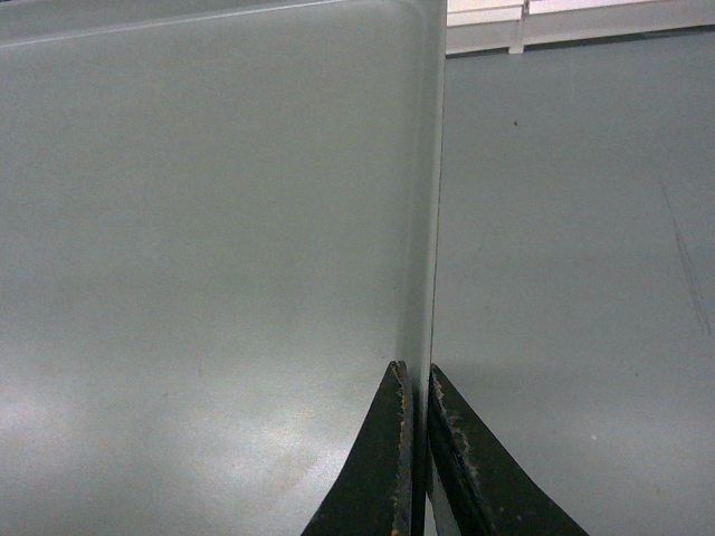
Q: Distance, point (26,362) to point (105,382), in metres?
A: Somewhere around 0.03 m.
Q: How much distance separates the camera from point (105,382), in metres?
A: Maybe 0.12 m.
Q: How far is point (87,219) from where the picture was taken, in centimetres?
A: Somewhere near 15 cm.
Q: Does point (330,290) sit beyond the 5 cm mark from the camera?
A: Yes
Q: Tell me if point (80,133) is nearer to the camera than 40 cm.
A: Yes
